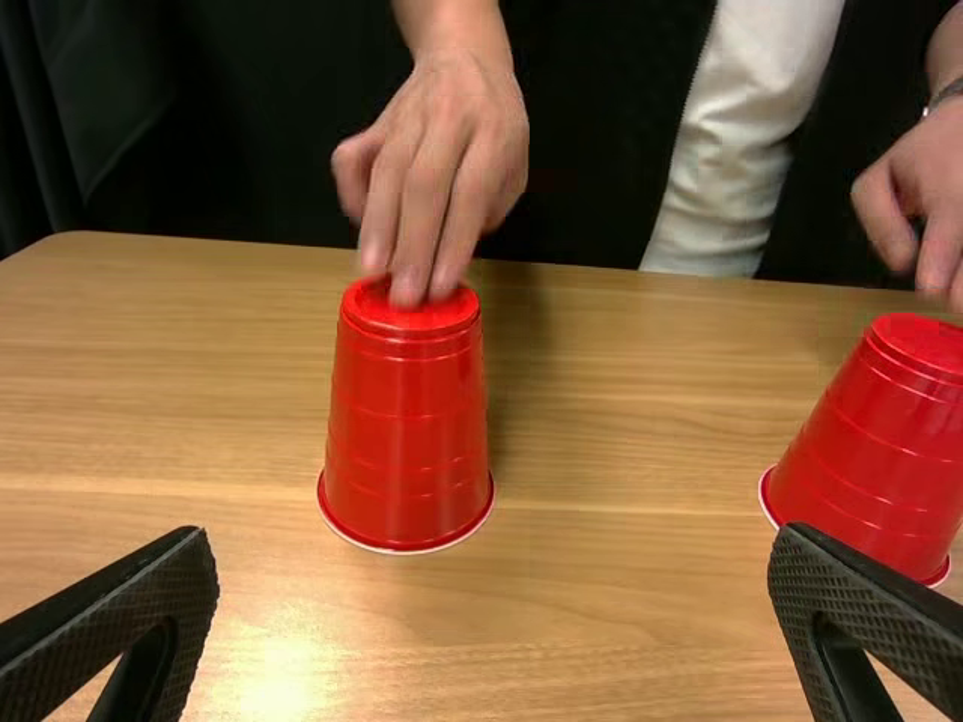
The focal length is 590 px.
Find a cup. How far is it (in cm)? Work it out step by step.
Pixel: (407, 488)
Endpoints: (399, 552), (426, 304)
Size in the image = √((426 − 399)² + (552 − 304)²) = 249 px
Real size ≈ 11.9 cm
Distance from the camera = focal length × real size ÷ size in the image = 590 × 11.9 ÷ 249 = 28.2 cm
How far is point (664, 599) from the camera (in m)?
0.272
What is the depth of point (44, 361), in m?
0.388
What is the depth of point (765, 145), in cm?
58.6
